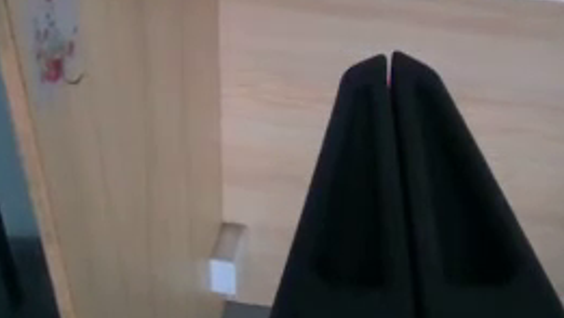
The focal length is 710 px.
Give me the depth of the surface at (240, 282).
Looks like 122.6 cm.
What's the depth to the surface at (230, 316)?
Depth: 125.7 cm.
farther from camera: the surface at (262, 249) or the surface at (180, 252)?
Probably the surface at (262, 249).
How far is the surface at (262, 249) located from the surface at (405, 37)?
About 45.1 cm, straight-line.
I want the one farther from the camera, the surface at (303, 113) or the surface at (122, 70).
The surface at (303, 113) is further.
